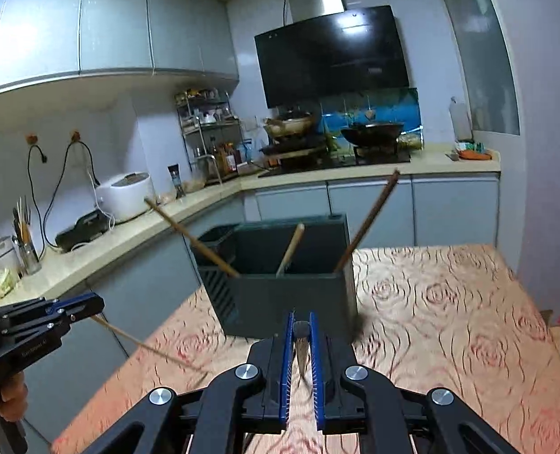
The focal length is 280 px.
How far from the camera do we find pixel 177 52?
1.197 meters

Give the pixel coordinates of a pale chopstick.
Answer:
(146, 346)

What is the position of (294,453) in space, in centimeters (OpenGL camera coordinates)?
(0.9, -22.0, -20.2)

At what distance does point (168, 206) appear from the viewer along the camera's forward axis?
1.186 m

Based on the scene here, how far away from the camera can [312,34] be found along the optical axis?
1.300m

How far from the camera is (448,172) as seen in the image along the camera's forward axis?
0.930 metres

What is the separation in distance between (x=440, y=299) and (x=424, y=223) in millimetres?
769

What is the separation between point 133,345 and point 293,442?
744 mm

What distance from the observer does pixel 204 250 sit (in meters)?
0.344

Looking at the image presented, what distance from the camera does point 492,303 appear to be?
319 mm

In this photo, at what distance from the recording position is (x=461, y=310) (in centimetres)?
33.3

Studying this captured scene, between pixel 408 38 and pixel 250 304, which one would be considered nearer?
pixel 250 304

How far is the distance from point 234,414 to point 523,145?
0.960 m

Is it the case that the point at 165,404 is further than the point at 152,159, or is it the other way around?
the point at 152,159

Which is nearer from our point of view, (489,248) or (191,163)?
(489,248)

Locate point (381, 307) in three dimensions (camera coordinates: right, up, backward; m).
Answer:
(0.157, -0.125, -0.395)

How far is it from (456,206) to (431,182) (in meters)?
0.147

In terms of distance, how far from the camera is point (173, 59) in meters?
1.179
